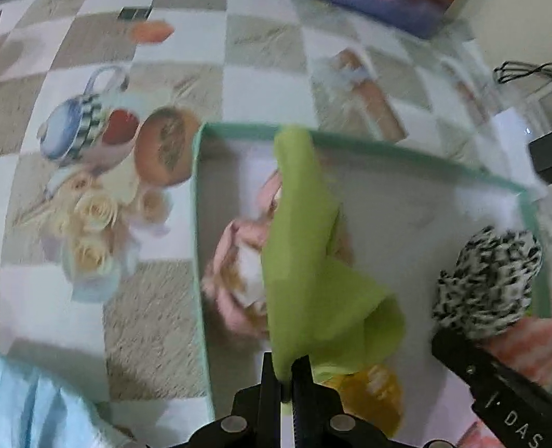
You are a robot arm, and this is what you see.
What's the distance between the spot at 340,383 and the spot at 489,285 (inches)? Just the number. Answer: 4
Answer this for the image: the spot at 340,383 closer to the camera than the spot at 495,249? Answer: Yes
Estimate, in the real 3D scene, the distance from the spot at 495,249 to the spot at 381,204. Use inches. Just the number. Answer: 3
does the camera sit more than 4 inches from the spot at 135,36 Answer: Yes
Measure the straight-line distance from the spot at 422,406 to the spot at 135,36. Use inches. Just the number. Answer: 12
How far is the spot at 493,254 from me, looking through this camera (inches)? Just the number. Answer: 6
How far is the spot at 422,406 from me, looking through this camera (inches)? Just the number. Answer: 6
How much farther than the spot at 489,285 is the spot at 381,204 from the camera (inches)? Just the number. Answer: 2
